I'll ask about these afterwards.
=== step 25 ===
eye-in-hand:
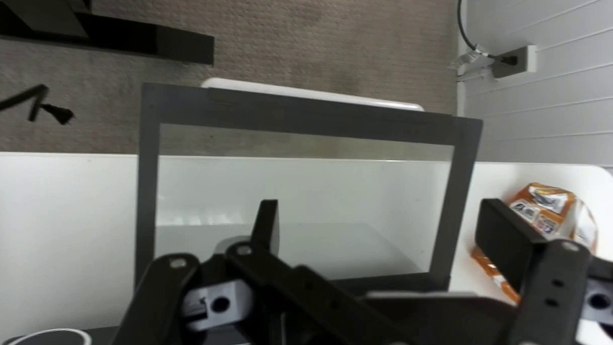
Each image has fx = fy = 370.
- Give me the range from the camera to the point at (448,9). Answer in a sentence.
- From where the picture was taken, the point at (448,9) is about 133.0 cm away.
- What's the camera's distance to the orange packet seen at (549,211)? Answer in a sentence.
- The camera sees the orange packet seen at (549,211) at a depth of 40.6 cm.
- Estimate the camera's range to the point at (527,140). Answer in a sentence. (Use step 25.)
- In camera coordinates, the point at (527,140) has a depth of 113.3 cm.
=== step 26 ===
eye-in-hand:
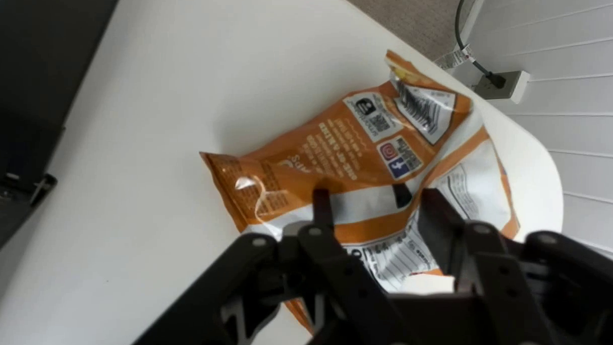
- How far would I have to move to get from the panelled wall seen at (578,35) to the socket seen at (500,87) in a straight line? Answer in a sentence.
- The 3D distance between the panelled wall seen at (578,35) and the socket seen at (500,87) comes to 18.6 cm.
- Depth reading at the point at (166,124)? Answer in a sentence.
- Looking through the camera, the point at (166,124) is about 17.3 cm away.
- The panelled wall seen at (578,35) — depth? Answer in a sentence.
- From the viewpoint of this photo, the panelled wall seen at (578,35) is 83.0 cm away.
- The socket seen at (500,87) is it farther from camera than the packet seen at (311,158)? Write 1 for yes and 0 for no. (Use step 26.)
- 1
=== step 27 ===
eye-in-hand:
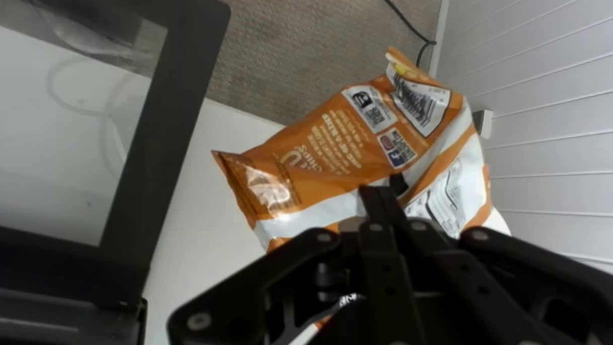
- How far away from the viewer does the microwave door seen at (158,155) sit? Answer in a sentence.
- The camera is separated from the microwave door seen at (158,155) by 20.2 cm.
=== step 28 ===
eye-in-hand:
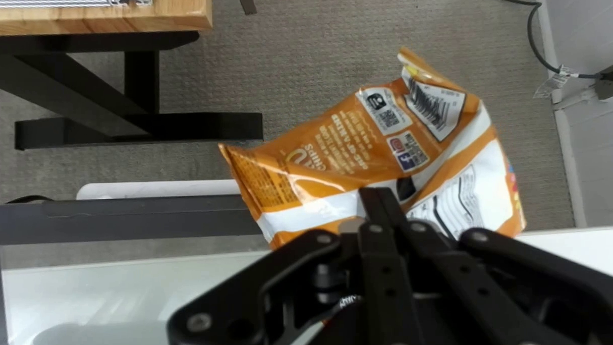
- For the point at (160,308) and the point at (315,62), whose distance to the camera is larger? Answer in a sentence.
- Checking the point at (160,308) against the point at (315,62), the farther from the camera turns out to be the point at (315,62).
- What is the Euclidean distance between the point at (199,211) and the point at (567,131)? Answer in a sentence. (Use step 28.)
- The point at (199,211) and the point at (567,131) are 123.7 cm apart.
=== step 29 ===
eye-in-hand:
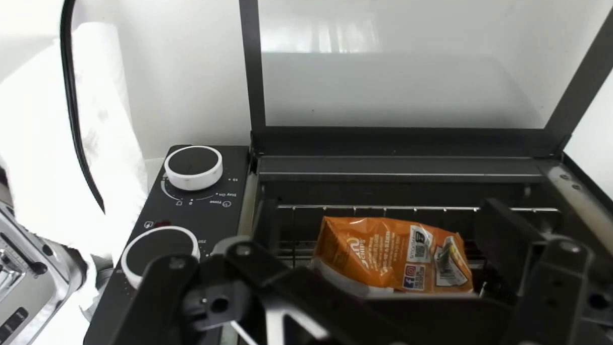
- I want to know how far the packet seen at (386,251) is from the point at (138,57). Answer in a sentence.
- The distance from the packet seen at (386,251) to the point at (138,57) is 26.0 cm.
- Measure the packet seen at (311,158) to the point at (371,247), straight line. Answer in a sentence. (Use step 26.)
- The distance from the packet seen at (311,158) to the point at (371,247) is 5.2 cm.
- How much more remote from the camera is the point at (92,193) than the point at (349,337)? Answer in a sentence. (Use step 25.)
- Subtracting the depth of the point at (349,337) from that of the point at (92,193) gives 20.4 cm.
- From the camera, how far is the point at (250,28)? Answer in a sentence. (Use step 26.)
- Measured from the camera, the point at (250,28) is 17.9 cm away.
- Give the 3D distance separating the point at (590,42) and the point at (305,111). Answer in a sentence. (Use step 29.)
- The point at (305,111) lies at a distance from the point at (590,42) of about 25.1 cm.
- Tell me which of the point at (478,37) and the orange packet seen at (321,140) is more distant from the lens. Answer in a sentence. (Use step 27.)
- Of the point at (478,37) and the orange packet seen at (321,140), the camera is farther from the point at (478,37).
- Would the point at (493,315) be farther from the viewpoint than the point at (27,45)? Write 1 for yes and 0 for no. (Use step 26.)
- 0
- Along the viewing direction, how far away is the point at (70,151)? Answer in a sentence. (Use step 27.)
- The point at (70,151) appears at a camera distance of 22.9 cm.
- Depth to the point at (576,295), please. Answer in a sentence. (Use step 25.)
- The camera sees the point at (576,295) at a depth of 8.7 cm.
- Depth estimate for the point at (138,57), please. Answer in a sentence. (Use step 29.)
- The camera depth at the point at (138,57) is 31.5 cm.
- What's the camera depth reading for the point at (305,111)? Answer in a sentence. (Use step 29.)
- The point at (305,111) appears at a camera distance of 34.3 cm.
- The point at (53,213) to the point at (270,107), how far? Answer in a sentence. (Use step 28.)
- The direct distance between the point at (53,213) and the point at (270,107) works out to 89.9 cm.
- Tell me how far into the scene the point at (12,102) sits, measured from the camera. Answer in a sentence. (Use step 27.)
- The estimated depth of the point at (12,102) from the camera is 21.9 cm.
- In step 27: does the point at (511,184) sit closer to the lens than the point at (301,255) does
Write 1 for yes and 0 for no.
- 0
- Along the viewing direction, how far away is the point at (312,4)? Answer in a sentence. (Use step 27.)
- Seen from the camera, the point at (312,4) lies at a depth of 113.7 cm.
